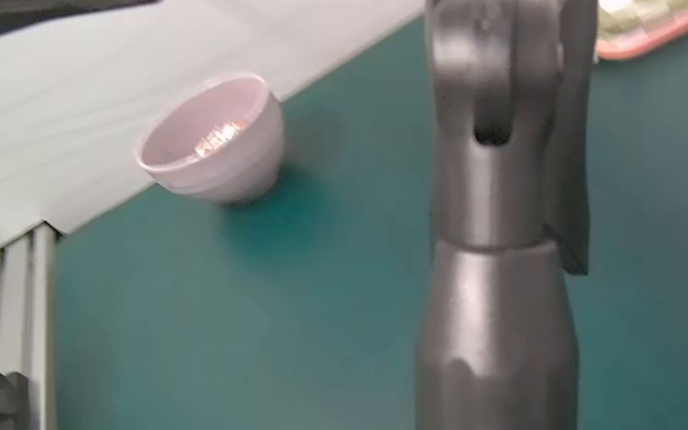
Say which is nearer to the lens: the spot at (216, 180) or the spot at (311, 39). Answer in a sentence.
The spot at (216, 180) sits closer.
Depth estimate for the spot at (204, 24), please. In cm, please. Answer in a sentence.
The camera is 60.4 cm from the spot at (204, 24).
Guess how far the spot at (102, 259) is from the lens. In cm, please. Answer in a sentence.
The spot at (102, 259) sits about 54.9 cm away.
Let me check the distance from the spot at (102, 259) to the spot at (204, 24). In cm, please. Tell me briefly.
About 23.8 cm apart.
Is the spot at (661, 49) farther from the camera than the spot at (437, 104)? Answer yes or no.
Yes.
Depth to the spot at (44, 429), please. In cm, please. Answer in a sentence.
It's roughly 40.5 cm from the lens.
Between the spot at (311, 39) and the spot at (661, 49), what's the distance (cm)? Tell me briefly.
roughly 38.1 cm
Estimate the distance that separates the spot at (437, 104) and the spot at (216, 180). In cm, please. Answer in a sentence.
That's roughly 41.5 cm.
